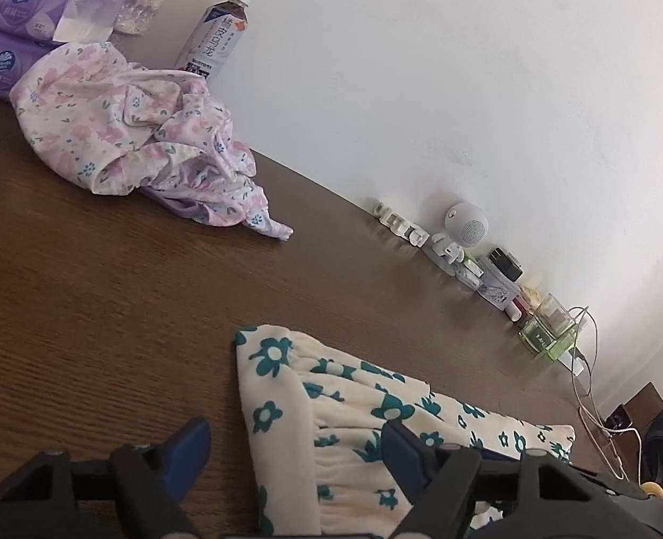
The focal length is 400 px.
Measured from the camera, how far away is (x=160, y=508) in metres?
0.059

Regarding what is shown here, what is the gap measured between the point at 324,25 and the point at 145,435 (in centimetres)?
59.6

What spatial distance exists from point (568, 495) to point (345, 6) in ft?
2.110

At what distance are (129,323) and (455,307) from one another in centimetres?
49.1

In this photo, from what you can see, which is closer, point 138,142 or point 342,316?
point 138,142

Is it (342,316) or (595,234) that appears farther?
(595,234)

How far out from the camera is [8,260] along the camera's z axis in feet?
0.520

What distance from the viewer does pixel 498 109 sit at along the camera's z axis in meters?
0.653

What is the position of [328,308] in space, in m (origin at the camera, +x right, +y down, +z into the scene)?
(-0.002, 0.032, 0.325)

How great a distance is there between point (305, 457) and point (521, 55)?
2.483 ft

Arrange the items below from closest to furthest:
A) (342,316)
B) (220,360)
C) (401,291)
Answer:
1. (220,360)
2. (342,316)
3. (401,291)

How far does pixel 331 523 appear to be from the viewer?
124mm

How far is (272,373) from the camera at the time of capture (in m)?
0.178

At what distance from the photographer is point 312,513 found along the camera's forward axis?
0.405 feet

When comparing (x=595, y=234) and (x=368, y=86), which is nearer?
(x=368, y=86)

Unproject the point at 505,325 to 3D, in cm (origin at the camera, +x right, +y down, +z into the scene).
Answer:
(34.2, 9.8, 71.9)

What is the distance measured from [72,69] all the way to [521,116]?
0.719 m

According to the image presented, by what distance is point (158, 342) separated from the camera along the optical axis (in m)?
0.185

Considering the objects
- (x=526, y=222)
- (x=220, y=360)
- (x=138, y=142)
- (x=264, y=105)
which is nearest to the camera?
(x=220, y=360)

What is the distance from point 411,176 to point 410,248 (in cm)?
13.4

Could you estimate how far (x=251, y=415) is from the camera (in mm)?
164

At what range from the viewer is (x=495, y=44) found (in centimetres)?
58.2

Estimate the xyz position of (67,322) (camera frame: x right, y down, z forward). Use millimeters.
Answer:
(-125, 21, 157)
